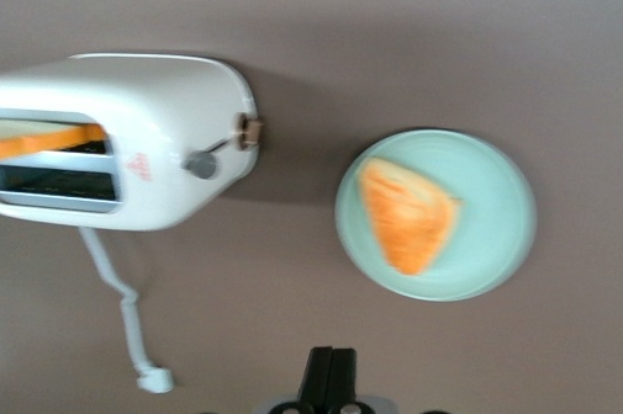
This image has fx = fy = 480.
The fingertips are 361mm off the work surface.
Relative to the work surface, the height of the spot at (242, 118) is 41mm.
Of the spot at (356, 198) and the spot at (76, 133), the spot at (356, 198) is lower.
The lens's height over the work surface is 478mm.
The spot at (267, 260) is 0mm above the work surface.
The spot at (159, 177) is 159mm above the work surface.
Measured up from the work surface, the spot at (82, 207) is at 155mm.
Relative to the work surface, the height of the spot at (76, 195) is 148mm.
